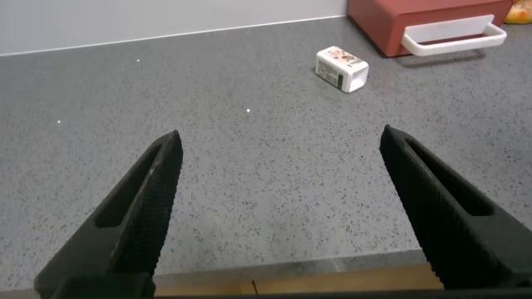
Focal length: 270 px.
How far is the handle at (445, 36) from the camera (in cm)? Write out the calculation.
Actual size ~ 15.6 cm
Edges: (401, 43), (501, 29)
Size in the image = sqrt((501 - 401)**2 + (43 - 29)**2) = 101 px
Depth = focal length * actual size / size in the image = 270 * 15.6 / 101 = 41.7 cm
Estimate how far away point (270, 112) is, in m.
0.40
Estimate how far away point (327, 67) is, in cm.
42.3
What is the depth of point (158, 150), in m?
0.10
